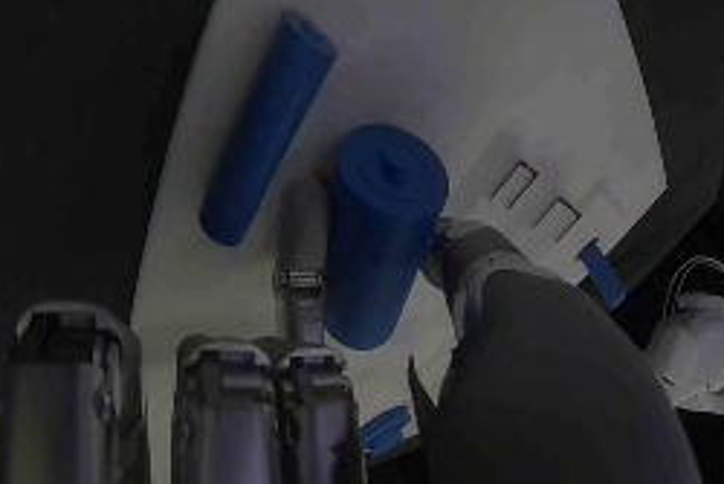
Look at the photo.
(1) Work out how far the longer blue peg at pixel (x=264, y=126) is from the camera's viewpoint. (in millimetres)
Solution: 81 mm
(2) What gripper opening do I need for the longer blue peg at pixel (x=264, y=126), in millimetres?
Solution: 12 mm
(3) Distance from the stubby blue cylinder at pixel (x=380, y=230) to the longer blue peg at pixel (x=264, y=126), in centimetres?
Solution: 3.8 cm
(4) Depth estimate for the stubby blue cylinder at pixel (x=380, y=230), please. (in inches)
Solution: 4.1 in
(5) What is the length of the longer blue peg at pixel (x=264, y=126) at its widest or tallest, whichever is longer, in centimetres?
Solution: 4.8 cm
